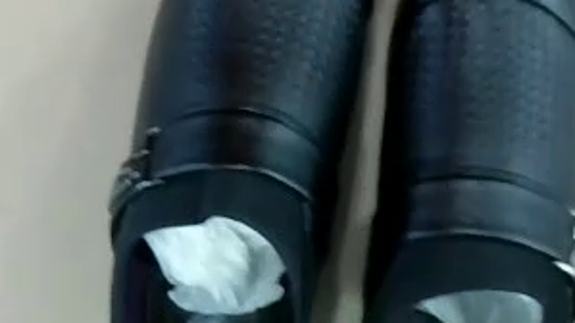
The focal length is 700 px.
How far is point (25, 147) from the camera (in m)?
0.309
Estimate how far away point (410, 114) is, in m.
0.247
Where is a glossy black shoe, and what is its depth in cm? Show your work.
Position in the image: (254, 58)
Edge pixels: (137, 122), (339, 163)
Size in the image = sqrt((339 - 137)**2 + (163 - 122)**2) = 206 px
Physical size ~ 7.4 cm
Distance = focal length * physical size / size in the image = 700 * 7.4 / 206 = 25.1 cm
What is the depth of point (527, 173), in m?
0.227
